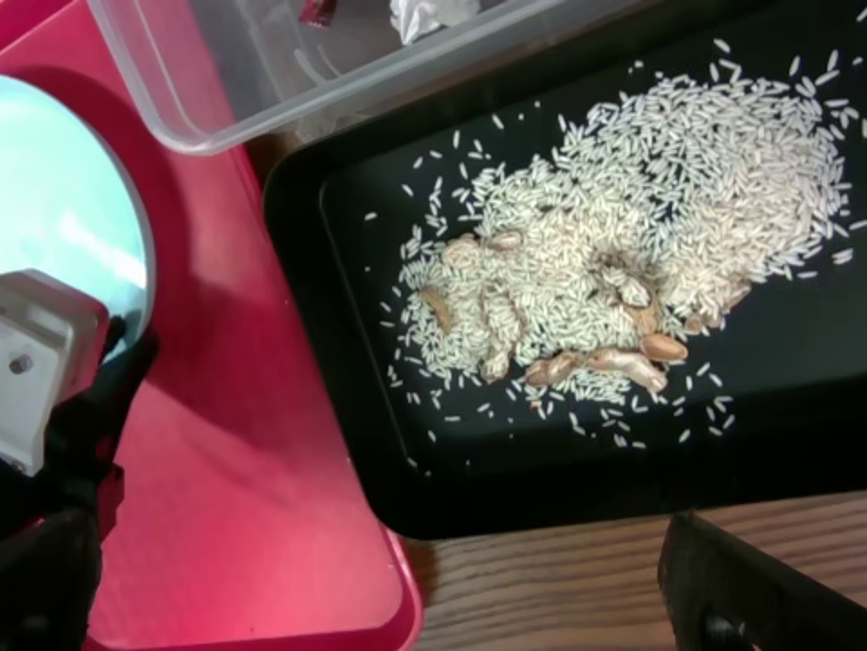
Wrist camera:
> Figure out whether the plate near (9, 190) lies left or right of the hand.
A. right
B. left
B.
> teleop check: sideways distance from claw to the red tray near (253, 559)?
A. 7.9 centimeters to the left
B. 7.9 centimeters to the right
A.
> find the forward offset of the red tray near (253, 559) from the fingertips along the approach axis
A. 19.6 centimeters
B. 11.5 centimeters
A.
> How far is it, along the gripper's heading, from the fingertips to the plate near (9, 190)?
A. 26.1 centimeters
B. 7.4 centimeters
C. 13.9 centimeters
A.
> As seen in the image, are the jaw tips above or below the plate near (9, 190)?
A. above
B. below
B.
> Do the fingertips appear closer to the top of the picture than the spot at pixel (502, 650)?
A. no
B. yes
B.
